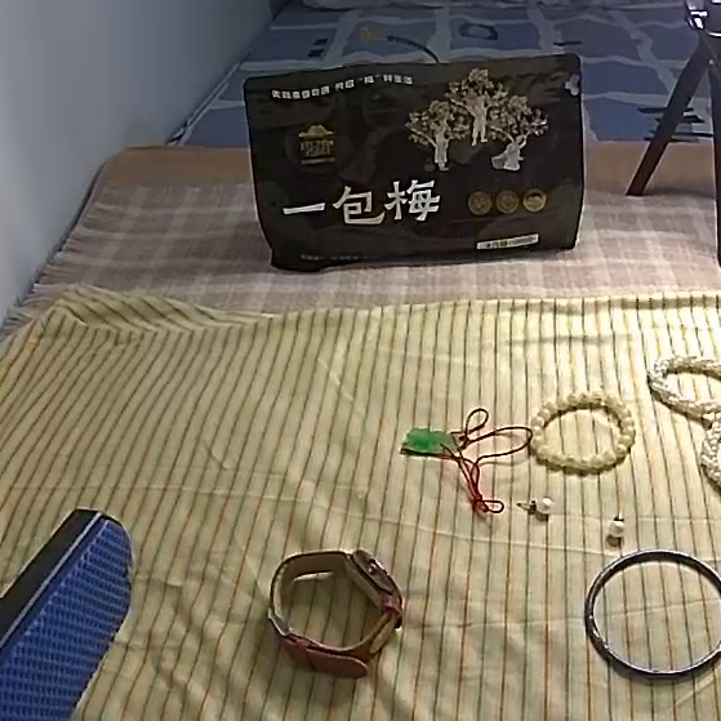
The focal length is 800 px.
**Looking at the picture, what's the actual width of the black snack bag at (369, 159)? Round it. Don't use digits.**
Fourteen centimetres.

**Measure the black snack bag at (369, 159) for me, longest side. Round it. Don't use digits.**
Twenty-three centimetres.

**How far is the black snack bag at (369, 159) located from the watch at (361, 573)? Round it. Don't use digits.**
Thirty centimetres.

**Which is farther out, the watch at (361, 573) or the black snack bag at (369, 159)?**
The black snack bag.

